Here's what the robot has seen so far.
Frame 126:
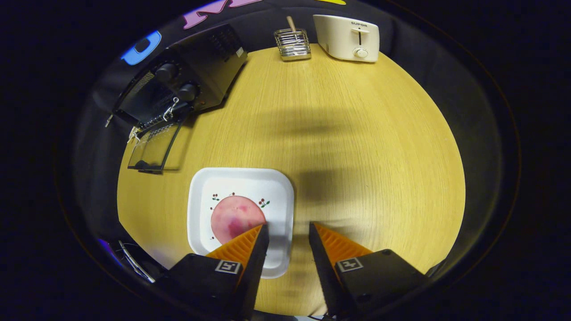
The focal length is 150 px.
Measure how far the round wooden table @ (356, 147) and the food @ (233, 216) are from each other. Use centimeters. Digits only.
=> 17.7
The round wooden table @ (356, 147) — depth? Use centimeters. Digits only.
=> 16.0
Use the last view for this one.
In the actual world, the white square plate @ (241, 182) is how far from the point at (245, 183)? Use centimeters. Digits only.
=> 0.6
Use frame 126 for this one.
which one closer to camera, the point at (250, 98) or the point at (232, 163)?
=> point at (232, 163)
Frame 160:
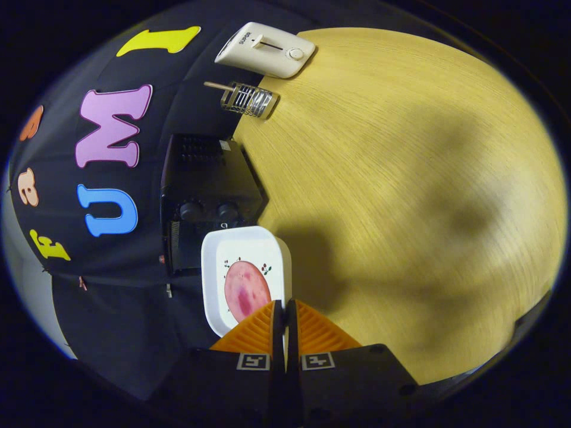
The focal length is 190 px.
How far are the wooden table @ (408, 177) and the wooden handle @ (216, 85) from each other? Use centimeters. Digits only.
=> 46.5
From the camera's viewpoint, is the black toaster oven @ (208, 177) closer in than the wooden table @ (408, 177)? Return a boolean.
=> false
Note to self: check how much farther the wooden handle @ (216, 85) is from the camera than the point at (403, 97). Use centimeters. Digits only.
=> 20.5
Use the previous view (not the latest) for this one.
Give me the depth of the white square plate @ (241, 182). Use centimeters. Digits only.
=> 17.7
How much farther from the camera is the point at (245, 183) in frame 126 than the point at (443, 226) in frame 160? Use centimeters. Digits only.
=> 5.4
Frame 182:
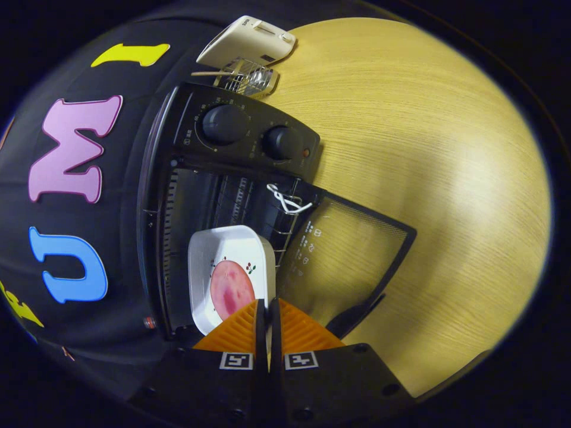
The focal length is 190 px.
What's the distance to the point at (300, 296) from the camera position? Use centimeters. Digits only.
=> 26.5
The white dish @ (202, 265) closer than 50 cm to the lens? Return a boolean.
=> true
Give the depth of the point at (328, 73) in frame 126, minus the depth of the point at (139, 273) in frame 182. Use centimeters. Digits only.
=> -29.0
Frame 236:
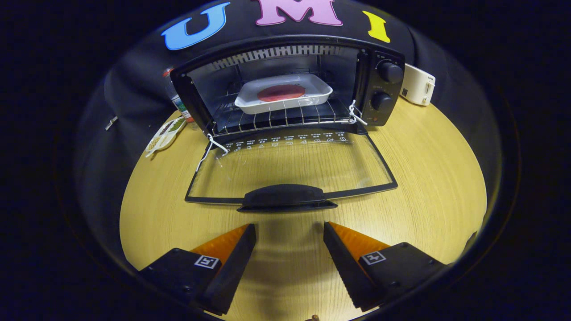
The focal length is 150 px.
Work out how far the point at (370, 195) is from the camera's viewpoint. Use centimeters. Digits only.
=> 16.5
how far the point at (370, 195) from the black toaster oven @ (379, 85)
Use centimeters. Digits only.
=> 18.2
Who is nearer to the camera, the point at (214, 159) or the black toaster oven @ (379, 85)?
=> black toaster oven @ (379, 85)
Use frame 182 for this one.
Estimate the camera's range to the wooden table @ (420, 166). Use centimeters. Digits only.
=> 15.5
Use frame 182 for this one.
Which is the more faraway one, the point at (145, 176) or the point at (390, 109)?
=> point at (390, 109)
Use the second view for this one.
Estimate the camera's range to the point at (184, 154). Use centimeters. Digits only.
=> 33.0
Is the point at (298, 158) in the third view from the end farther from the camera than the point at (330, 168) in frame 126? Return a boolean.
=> true
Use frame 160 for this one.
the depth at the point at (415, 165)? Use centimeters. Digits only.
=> 14.5
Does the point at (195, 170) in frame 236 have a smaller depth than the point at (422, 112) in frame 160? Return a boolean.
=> false
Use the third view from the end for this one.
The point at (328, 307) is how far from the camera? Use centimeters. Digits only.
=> 22.6
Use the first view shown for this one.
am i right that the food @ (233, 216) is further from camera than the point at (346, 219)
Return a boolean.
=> true
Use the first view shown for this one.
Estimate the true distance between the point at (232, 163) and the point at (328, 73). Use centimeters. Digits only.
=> 25.9
